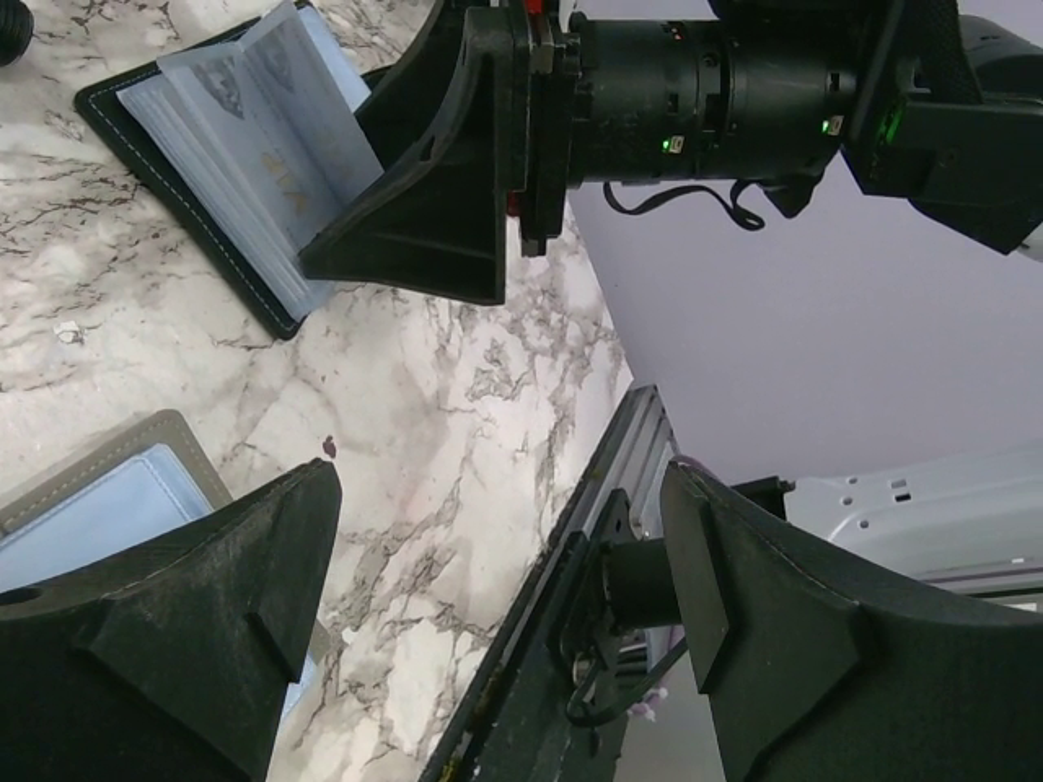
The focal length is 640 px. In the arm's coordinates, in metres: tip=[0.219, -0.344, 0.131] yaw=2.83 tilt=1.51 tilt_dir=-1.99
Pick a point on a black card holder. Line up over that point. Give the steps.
Black card holder: pixel (100, 106)
Where the gripper would land: (177, 562)
Error right in the picture ~ -0.078 m
Error up in the picture ~ 0.126 m
Picture right, in the arm's axes = (cos(yaw), sin(yaw)) = (cos(2.83), sin(2.83)) = (-0.952, 0.307)
Picture up, in the arm's axes = (-sin(yaw), cos(yaw)) = (-0.307, -0.952)
Move = error right * picture right + error up * picture up = -0.078 * (-0.952, 0.307) + 0.126 * (-0.307, -0.952) = (0.036, -0.144) m
Target = tip + move = (0.219, -0.344) + (0.036, -0.144) = (0.255, -0.488) m
Distance to move = sqrt(0.036**2 + (-0.144)**2) = 0.148 m
Already lined up (within 0.02 m)? 0.148 >= 0.02, so no
